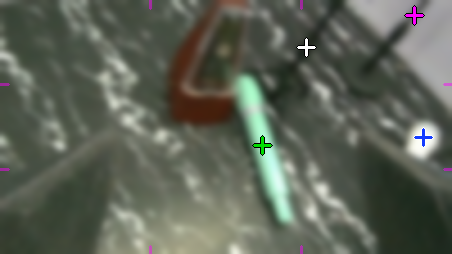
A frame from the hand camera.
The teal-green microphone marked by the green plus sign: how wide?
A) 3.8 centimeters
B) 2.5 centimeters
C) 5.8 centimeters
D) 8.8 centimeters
A

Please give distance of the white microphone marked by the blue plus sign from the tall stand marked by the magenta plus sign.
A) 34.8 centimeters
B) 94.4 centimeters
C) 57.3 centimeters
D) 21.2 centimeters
D

